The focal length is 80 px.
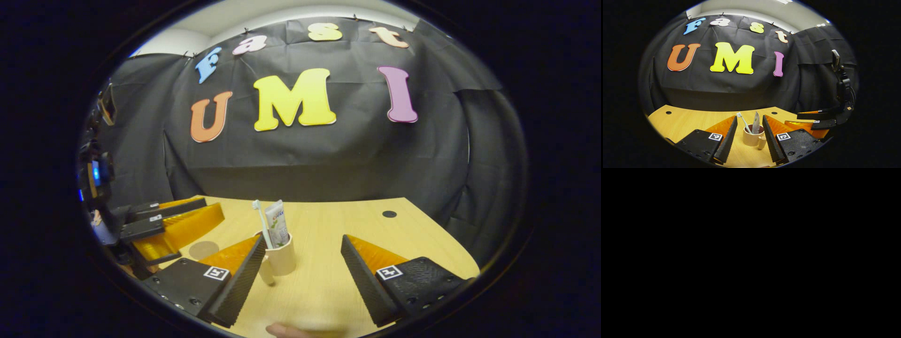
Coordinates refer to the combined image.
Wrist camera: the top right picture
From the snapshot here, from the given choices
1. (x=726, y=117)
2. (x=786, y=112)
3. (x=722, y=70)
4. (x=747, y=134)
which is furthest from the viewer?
(x=786, y=112)

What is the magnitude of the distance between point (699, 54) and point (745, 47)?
394 mm

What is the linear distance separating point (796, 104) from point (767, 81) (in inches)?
23.59

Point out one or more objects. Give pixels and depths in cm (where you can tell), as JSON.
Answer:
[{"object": "wooden desktop", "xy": [684, 123]}, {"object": "side handle", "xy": [762, 142]}, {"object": "beige cup", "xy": [751, 139], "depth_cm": 18.4}, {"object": "toothpaste tube", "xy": [756, 126]}, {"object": "white toothbrush", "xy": [743, 120]}]

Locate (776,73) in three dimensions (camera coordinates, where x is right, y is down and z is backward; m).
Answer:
(0.237, -0.137, -0.675)

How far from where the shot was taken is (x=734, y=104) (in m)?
0.548

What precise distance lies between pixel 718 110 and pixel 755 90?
348 mm

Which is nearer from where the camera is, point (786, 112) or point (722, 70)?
point (722, 70)

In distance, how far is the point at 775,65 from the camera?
0.678 meters

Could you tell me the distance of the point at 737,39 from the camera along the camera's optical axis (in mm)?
541

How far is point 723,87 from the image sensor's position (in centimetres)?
50.2

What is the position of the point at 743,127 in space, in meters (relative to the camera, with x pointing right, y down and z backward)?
(-0.041, 0.249, -0.330)

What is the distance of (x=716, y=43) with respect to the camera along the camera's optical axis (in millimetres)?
463

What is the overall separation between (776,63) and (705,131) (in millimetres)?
751

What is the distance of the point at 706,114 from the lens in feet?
1.329

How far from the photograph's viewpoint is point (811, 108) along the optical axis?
703 millimetres

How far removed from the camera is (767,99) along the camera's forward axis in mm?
675

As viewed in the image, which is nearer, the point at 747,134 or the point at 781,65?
the point at 747,134
